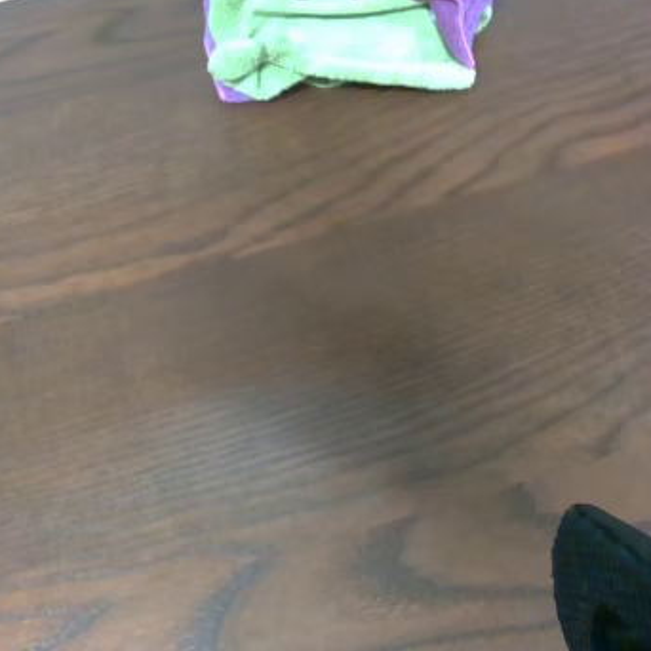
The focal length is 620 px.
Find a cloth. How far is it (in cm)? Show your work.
Pixel: (324, 39)
Opposite edges: (206, 40), (440, 40)
Apparent size = 440 − 206 = 234 px
Real size ≈ 16.3 cm
Depth = focal length × real size ÷ apparent size = 620 × 16.3 ÷ 234 = 43.2 cm
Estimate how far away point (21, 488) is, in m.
0.333
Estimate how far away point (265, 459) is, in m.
0.328
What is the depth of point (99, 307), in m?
0.385
